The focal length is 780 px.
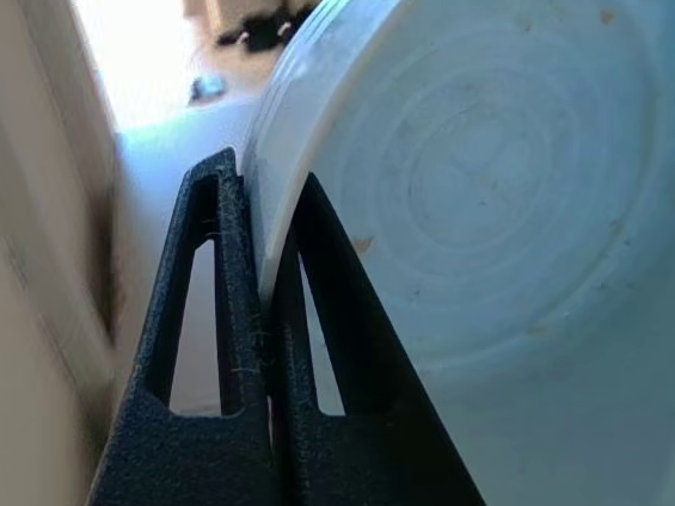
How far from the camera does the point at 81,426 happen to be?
47.6 cm

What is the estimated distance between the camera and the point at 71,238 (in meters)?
0.532

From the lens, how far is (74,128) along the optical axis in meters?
0.607

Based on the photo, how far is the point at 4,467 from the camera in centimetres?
32.5

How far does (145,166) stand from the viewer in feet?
2.217

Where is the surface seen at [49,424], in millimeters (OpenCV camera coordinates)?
(-156, 94, 404)

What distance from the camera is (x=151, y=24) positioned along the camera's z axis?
1.969 meters

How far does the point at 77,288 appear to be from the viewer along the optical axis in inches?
17.82

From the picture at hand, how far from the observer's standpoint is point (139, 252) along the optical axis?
58.9cm

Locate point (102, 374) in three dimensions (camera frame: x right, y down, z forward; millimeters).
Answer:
(-153, 79, 488)

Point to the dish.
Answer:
[539,230]
